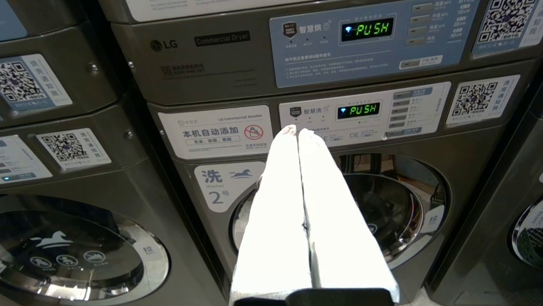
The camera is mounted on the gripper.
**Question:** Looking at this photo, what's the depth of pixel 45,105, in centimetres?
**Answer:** 48.2 centimetres.

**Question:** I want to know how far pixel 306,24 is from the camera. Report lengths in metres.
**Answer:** 0.405 metres.

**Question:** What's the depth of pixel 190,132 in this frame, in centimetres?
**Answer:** 52.6 centimetres.

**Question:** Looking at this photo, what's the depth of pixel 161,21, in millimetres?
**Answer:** 399 millimetres.

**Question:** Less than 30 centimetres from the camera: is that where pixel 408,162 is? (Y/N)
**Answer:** N.

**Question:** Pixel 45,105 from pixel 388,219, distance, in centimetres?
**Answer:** 74.4 centimetres.

